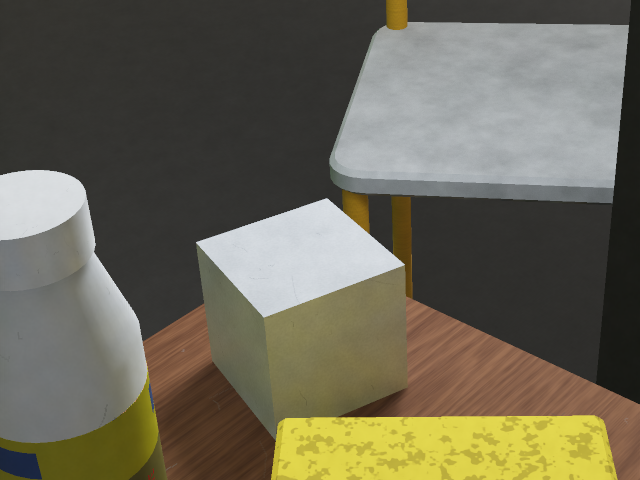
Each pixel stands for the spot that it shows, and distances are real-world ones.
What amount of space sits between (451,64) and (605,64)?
0.611ft

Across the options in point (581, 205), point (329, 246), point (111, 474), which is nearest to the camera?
point (111, 474)

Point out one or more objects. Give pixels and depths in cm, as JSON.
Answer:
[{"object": "cube", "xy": [305, 314], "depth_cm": 34.8}]

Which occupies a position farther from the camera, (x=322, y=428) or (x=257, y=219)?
(x=257, y=219)

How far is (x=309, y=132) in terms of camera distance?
2294 millimetres

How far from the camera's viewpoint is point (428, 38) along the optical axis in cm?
149.8

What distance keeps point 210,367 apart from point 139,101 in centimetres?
211.7

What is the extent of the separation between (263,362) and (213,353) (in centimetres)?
5.0

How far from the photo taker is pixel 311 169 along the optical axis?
2.167 metres

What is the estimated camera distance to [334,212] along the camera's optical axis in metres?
0.388

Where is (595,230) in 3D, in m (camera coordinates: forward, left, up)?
(1.933, -0.463, 0.016)

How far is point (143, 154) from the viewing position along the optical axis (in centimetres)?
225.7

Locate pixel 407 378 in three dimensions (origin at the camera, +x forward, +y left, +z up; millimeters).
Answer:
(384, -29, -46)

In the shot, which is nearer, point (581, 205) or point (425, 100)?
point (425, 100)

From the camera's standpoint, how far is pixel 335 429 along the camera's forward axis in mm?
328

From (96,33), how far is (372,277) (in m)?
2.561

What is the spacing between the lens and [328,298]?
1.147 ft

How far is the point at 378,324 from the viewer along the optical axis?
0.365m
